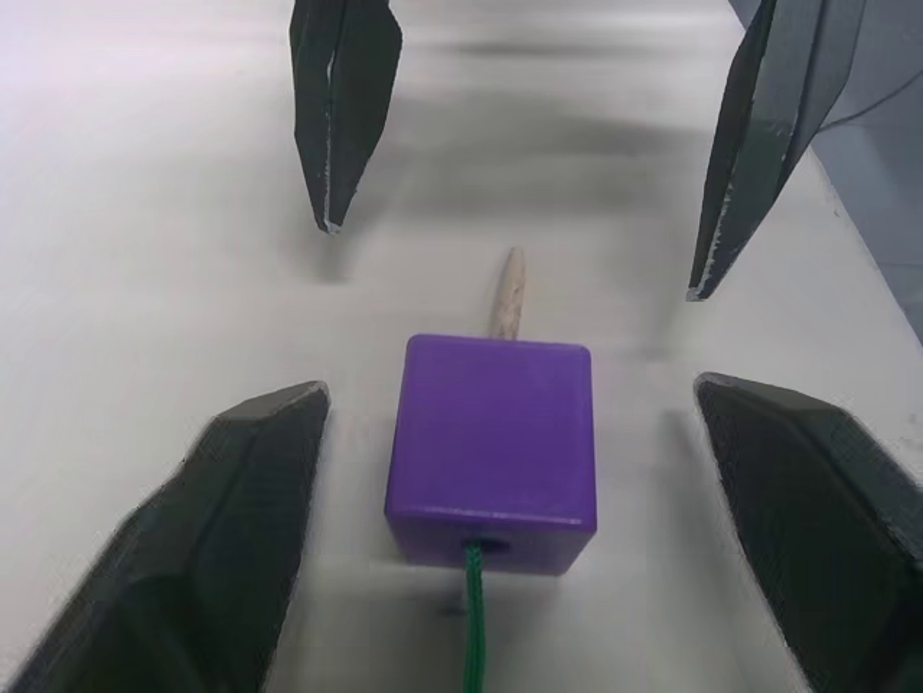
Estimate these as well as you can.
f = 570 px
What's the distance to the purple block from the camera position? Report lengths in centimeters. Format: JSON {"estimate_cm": 8.0}
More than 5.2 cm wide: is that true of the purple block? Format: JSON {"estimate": false}
